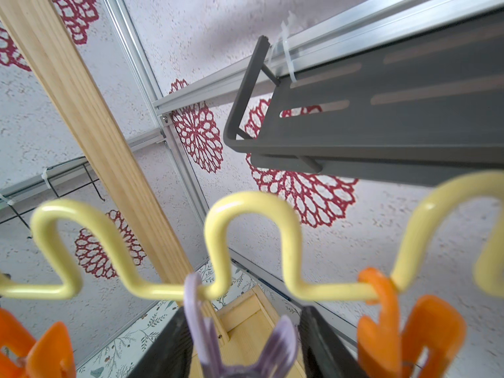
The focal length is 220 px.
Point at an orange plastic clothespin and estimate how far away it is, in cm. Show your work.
Pixel: (384, 357)
Endpoints: (357, 332), (398, 331)
Size in pixels = √((398 − 357)² + (332 − 331)²) = 41 px
Physical size ≈ 1.3 cm
Distance = focal length × physical size / size in pixels = 220 × 1.3 / 41 = 7.0 cm
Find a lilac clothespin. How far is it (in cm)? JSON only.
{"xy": [276, 359], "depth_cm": 8.5}
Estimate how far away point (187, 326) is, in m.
0.085
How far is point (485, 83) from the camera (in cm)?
11.8
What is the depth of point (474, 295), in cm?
23.8
